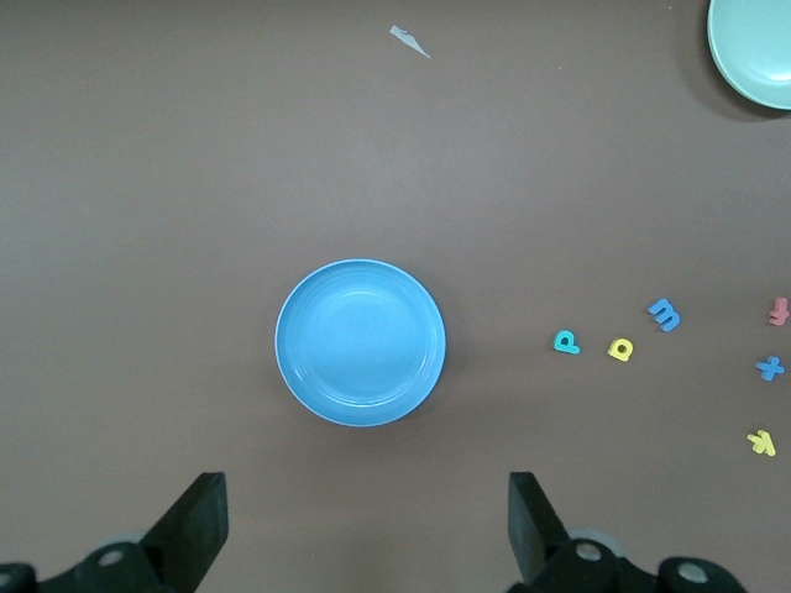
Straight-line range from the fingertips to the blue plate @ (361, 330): 41.1 cm.
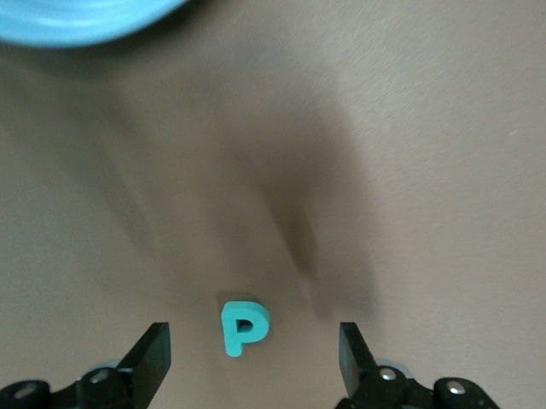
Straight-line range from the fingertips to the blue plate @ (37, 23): 16.3 cm.
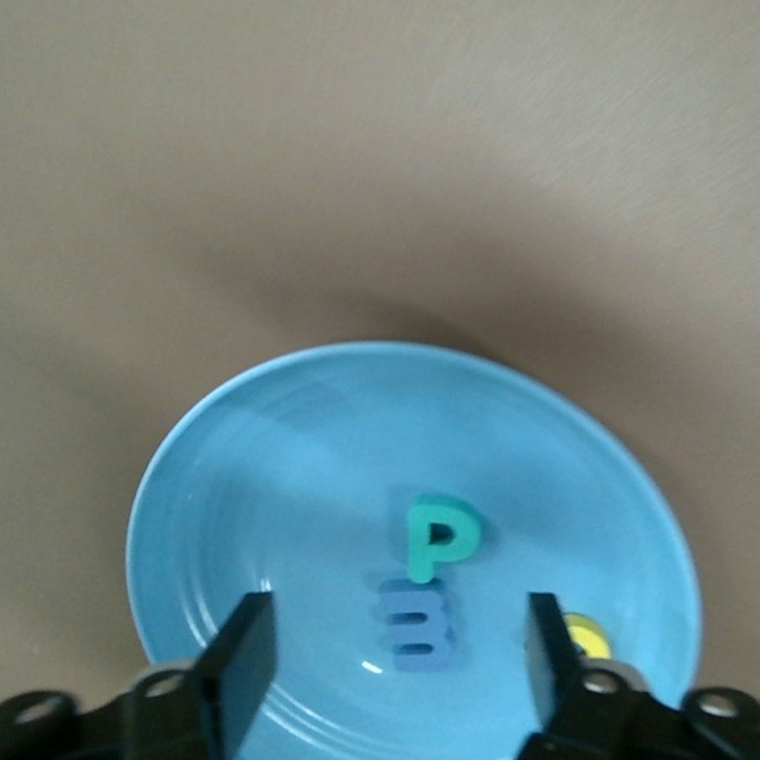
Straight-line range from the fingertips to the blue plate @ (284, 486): 7.7 cm.
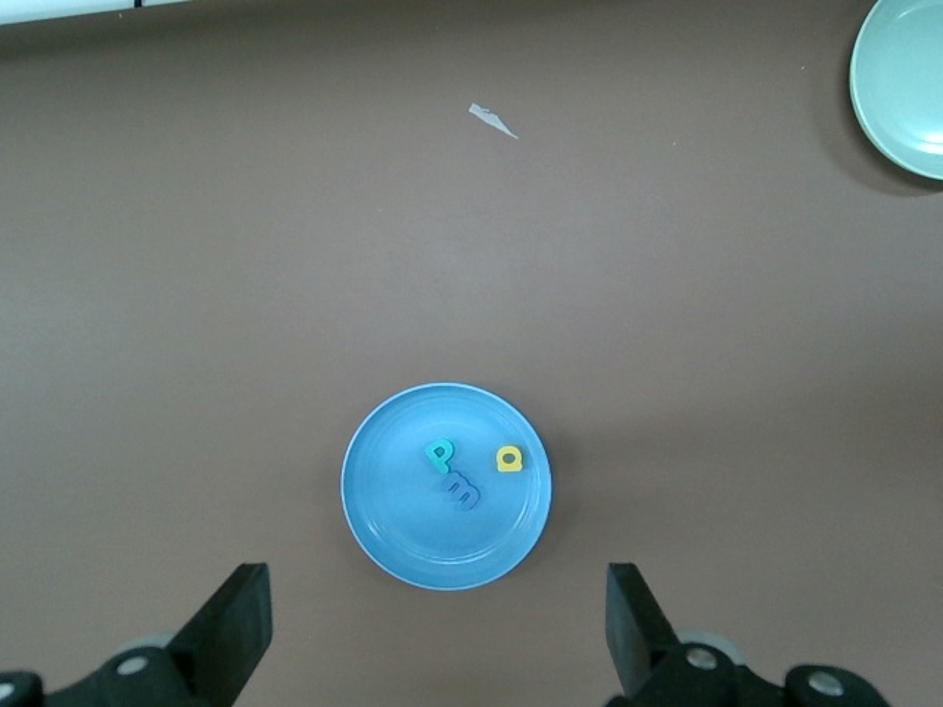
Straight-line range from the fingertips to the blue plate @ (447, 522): 40.1 cm.
